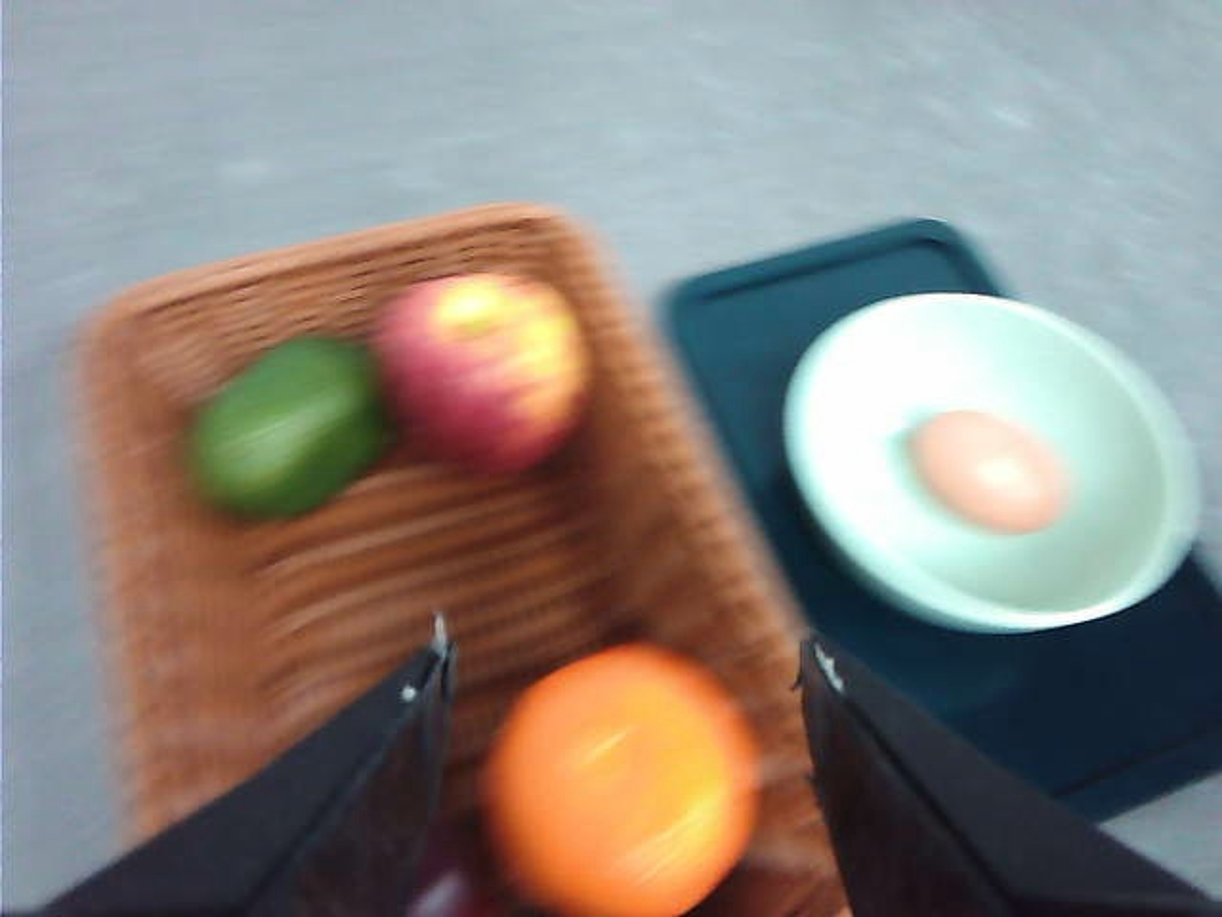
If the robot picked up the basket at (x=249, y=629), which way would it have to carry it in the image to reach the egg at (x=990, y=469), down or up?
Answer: up
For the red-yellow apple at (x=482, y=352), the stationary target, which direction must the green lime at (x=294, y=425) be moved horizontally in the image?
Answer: right
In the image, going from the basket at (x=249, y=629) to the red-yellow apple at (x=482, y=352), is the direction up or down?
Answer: up
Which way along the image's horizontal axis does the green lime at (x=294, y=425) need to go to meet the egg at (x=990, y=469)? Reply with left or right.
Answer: right
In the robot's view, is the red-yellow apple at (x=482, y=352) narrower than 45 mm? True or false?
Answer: false
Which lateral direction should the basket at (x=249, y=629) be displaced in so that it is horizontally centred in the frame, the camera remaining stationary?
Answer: right
